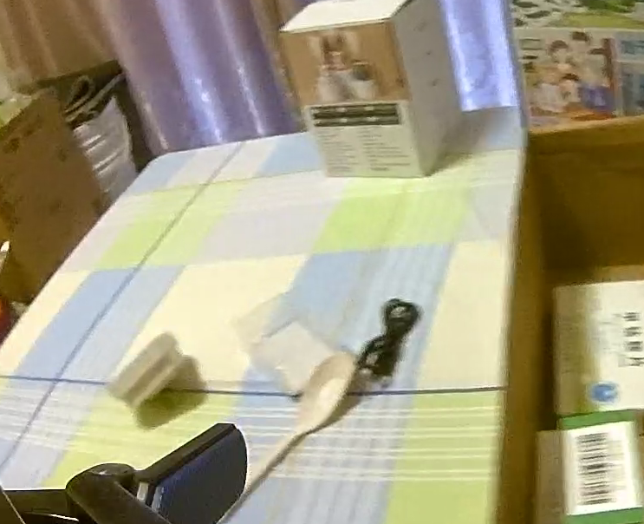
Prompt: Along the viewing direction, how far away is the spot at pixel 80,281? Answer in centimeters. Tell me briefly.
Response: The spot at pixel 80,281 sits 73.5cm from the camera.

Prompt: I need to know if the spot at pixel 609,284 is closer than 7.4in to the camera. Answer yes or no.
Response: No.

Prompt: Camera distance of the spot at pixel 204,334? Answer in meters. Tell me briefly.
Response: The camera is separated from the spot at pixel 204,334 by 0.579m.

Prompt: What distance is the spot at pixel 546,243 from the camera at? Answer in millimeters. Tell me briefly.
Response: In camera coordinates, the spot at pixel 546,243 has a depth of 474mm.

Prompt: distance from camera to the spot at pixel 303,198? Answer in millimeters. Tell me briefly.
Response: Along the camera's viewing axis, the spot at pixel 303,198 is 722mm out.

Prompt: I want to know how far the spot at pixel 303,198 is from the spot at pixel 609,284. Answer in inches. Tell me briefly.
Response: The straight-line distance between the spot at pixel 303,198 and the spot at pixel 609,284 is 15.0in.

